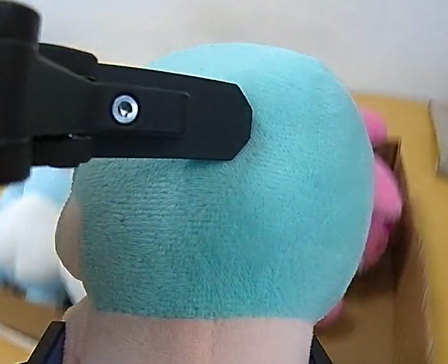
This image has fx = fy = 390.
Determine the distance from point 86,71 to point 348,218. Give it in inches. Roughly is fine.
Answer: That's roughly 3 inches.
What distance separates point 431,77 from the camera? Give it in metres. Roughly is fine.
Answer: I'd estimate 0.85 metres.
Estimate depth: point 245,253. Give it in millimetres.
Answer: It's roughly 85 millimetres from the lens.
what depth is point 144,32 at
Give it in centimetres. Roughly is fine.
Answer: The depth is 100 centimetres.
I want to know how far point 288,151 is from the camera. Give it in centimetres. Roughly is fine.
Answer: Point 288,151 sits about 9 centimetres away.
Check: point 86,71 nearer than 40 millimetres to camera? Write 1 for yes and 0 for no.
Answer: 0
